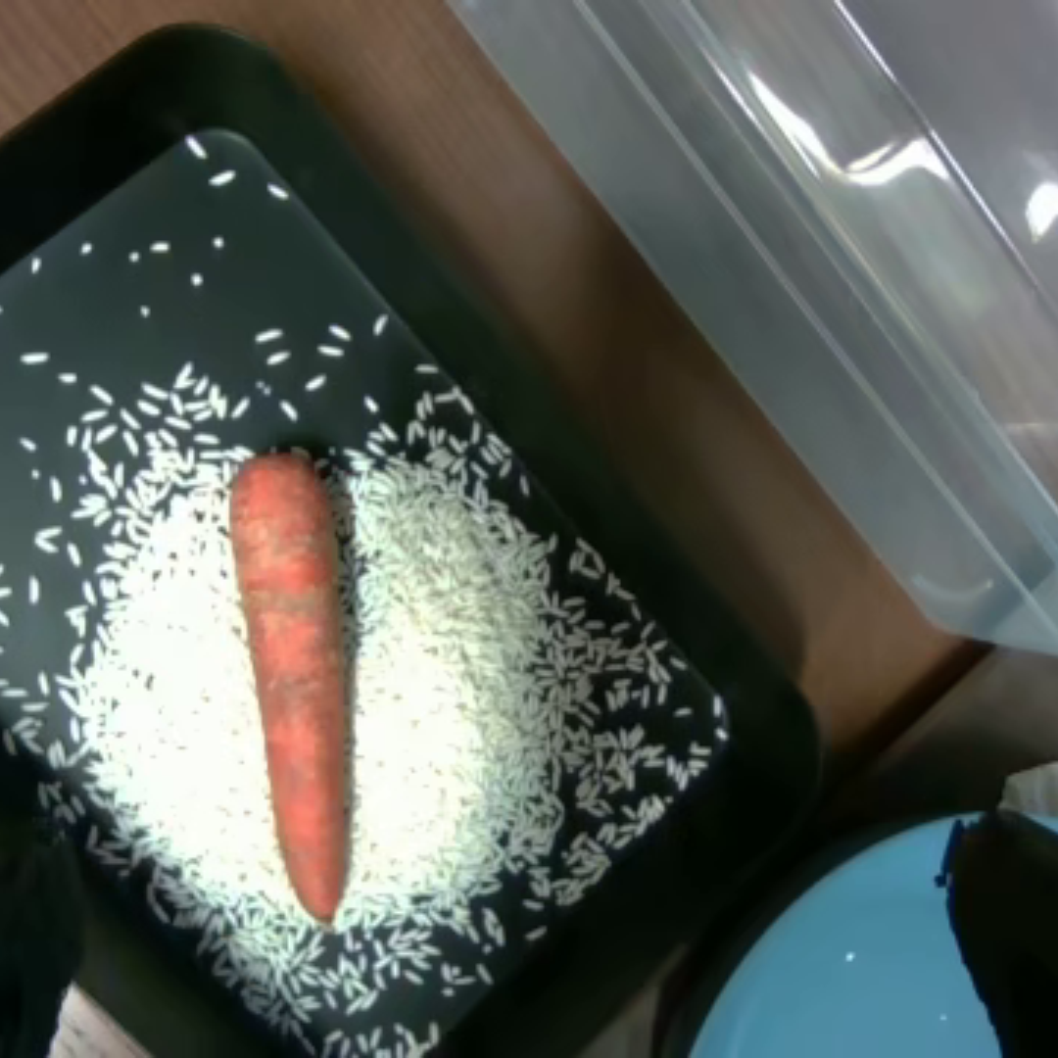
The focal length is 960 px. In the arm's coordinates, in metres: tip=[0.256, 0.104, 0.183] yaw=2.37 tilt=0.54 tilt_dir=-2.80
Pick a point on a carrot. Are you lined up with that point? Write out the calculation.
Carrot: pixel (277, 509)
Spot straight below the gripper: (343, 666)
Gap right in the image ≈ -0.019 m
Gap up in the image ≈ 0.042 m
Image right, in the arm's axes = (cos(yaw), sin(yaw)) = (cos(2.37), sin(2.37)) = (-0.717, 0.697)
Image up, in the arm's axes = (-sin(yaw), cos(yaw)) = (-0.697, -0.717)
Move = gap right × image right + gap up × image up = -0.019 × (-0.717, 0.697) + 0.042 × (-0.697, -0.717) = (-0.016, -0.043) m
New position = tip + move = (0.256, 0.104) + (-0.016, -0.043) = (0.240, 0.061) m
Length of the move = √((-0.016)² + (-0.043)²) = 0.046 m
Lined up (within 0.02 m)? 0.046 ≥ 0.02, so no
